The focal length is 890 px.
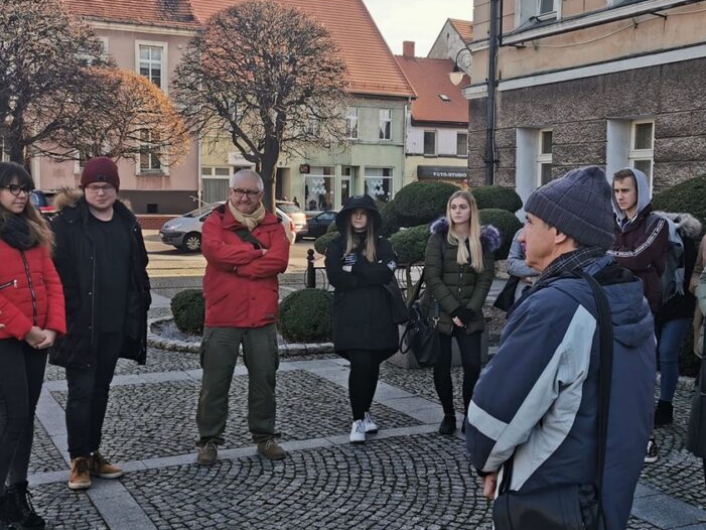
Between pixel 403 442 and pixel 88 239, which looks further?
pixel 403 442

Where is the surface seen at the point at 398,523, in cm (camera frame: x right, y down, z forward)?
(24, 139, 479)

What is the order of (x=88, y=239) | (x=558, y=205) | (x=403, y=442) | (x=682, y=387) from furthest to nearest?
(x=682, y=387), (x=403, y=442), (x=88, y=239), (x=558, y=205)

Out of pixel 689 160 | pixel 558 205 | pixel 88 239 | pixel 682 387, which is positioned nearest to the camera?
pixel 558 205

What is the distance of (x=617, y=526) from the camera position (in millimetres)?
2648

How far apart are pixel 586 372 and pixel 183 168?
4157cm

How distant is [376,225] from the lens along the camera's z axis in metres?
6.22

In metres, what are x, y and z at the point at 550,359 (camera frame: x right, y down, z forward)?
(0.56, 0.27, 2.51)

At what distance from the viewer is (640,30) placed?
1296 centimetres

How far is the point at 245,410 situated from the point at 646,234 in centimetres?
339

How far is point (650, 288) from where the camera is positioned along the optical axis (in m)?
5.81

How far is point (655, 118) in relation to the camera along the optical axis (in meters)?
13.0

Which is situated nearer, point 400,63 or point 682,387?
point 682,387

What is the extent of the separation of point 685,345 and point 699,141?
16.8ft

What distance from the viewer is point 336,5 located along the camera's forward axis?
163ft

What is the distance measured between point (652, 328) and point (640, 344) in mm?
88

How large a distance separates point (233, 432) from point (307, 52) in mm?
25281

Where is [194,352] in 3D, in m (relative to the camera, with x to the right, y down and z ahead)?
(-1.72, 0.95, 9.66)

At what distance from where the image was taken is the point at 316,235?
110 feet

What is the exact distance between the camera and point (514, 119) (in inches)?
631

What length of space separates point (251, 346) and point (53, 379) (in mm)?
3274

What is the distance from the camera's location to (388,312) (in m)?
6.11

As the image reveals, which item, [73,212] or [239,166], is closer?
[73,212]
